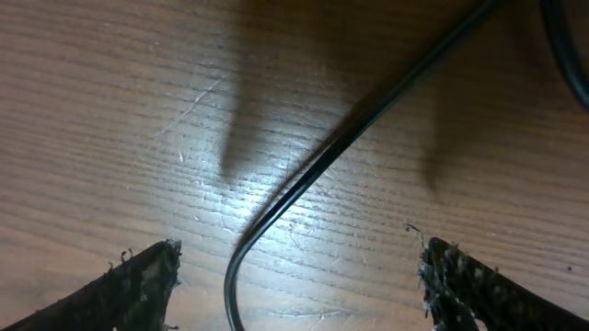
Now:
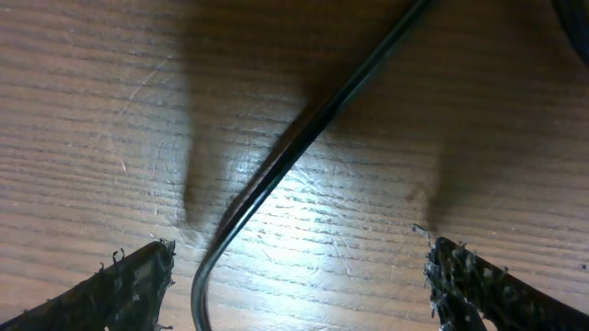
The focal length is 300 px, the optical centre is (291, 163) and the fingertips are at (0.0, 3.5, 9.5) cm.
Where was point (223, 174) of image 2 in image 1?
[266, 169]
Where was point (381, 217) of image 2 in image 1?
[397, 214]
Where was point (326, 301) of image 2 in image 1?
[342, 286]
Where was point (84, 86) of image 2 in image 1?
[158, 89]
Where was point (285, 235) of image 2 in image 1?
[313, 225]
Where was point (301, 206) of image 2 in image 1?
[329, 200]
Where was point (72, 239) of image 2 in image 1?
[126, 218]
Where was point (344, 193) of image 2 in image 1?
[368, 192]
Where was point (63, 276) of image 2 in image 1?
[113, 250]
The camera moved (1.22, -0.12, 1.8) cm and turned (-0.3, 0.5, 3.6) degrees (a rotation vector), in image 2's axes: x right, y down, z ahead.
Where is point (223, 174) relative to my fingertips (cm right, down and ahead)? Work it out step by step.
In image 1: (266, 169)
Lens distortion: small
Corrected for the turn = (266, 169) rotated by (0.3, -0.5, -3.6) degrees = (264, 169)
Parallax in x = 264 − 223 = 41 px
Pixels from centre = 264 − 291 = -27 px
Depth = (focal length × move right − pixels from centre × move ahead) / parallax = (300 × 1.22 − (-27) × 1.8) / 41 = (366 − (-48.6)) / 41 = 414.6 / 41 = 10.1 cm
Right of the camera = (x − centre x) × depth / focal length = (223 − 291) × 10.1 / 300 = -2.3 cm
Down from the camera = (y − centre y) × depth / focal length = (174 − 163) × 10.1 / 300 = 0.4 cm
Offset = (right, down, depth) − fingertips = (-2.3, 0.4, 10.1) − (0.0, 3.5, 9.5) = (-2.3, -3.1, 0.6) cm
Would closing now pinch that exact spot? no
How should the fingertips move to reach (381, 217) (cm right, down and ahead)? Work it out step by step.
In image 1: (397, 214)
Lens distortion: small
Corrected for the turn = (397, 214) rotated by (0.3, -0.5, -3.6) degrees = (397, 206)
Parallax in x = 397 − 381 = 16 px
Pixels from centre = 397 − 291 = 106 px
Depth = (focal length × move right − pixels from centre × move ahead) / parallax = (300 × 1.22 − 106 × 1.8) / 16 = (366 − 190.8) / 16 = 175.2 / 16 = 10.9 cm
Right of the camera = (x − centre x) × depth / focal length = (381 − 291) × 10.9 / 300 = 3.3 cm
Down from the camera = (y − centre y) × depth / focal length = (217 − 163) × 10.9 / 300 = 2.0 cm
Offset = (right, down, depth) − fingertips = (3.3, 2.0, 10.9) − (0.0, 3.5, 9.5) = (3.3, -1.5, 1.4) cm
Would closing now pinch that exact spot? no
